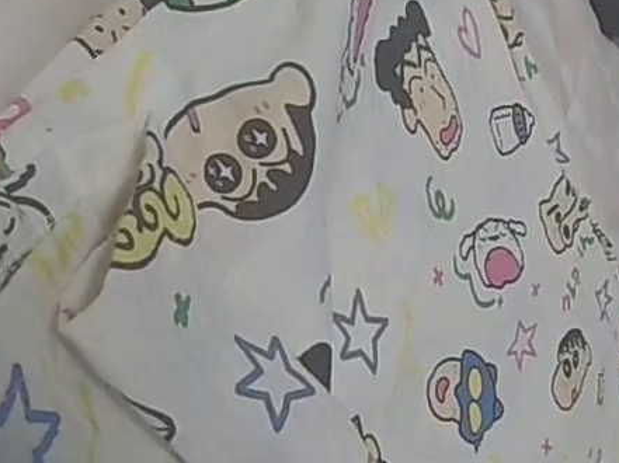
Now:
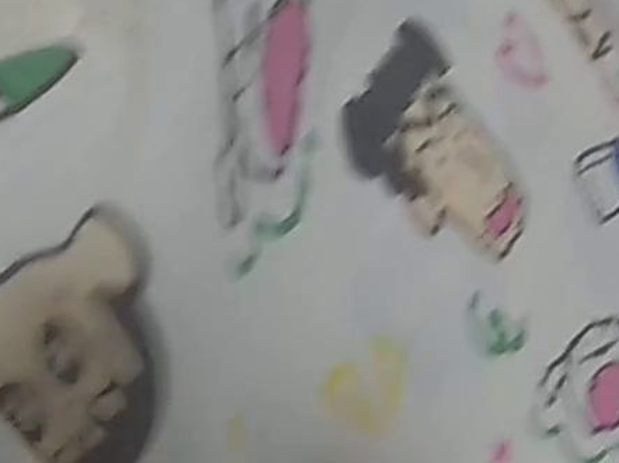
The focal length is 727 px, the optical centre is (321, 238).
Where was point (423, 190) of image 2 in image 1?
[409, 104]
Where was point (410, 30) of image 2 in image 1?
[413, 5]
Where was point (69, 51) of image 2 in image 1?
out of view
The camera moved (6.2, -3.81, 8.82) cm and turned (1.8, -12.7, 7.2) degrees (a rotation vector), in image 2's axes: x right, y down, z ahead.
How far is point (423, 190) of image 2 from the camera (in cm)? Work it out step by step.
In image 1: (409, 104)
Lens distortion: small
With the camera's turn undone = (409, 104) rotated by (-1.8, 12.7, -7.2) degrees = (561, 100)
Parallax in x = 561 - 423 = 138 px
Pixels from centre = 561 - 321 = 240 px
Depth = (focal length × move right - pixels from centre × move ahead) / parallax = (727 × 6.2 - 240 × 8.82) / 138 = (4507.4 - 2116.8) / 138 = 2390.6 / 138 = 17.3 cm
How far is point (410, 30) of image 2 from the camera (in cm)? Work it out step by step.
In image 1: (413, 5)
Lens distortion: too large to triangulate
Depth ≈ 17.6 cm
